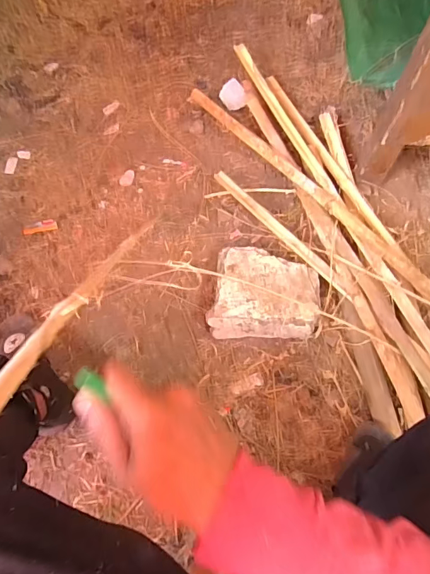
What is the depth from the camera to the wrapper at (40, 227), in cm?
95.4
